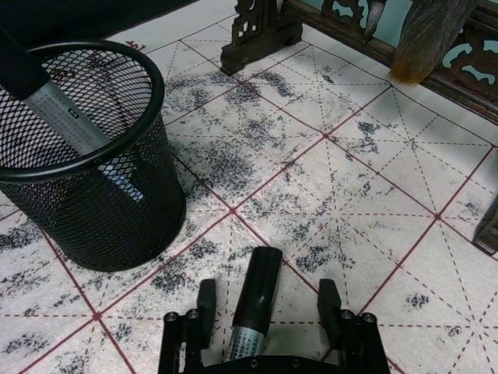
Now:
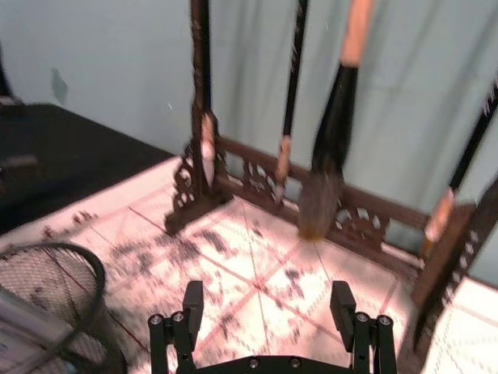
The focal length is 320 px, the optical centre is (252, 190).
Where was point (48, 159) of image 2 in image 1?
out of view
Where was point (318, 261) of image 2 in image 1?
[398, 117]
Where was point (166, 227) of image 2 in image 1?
[223, 64]
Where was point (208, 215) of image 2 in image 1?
[272, 57]
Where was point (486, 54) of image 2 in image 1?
out of view
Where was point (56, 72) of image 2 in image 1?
out of view
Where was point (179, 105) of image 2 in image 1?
out of view
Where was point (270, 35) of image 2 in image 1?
out of view
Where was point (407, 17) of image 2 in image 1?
out of view
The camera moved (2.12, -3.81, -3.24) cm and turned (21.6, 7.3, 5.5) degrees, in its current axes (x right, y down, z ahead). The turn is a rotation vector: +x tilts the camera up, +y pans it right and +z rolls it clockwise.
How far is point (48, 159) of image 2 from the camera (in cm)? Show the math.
Match in image 1: out of view, so can't triangulate
Depth by eye ≈ 49.2 cm
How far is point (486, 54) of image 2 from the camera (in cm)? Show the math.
Match in image 1: out of view, so can't triangulate
Depth by eye ≈ 25.6 cm
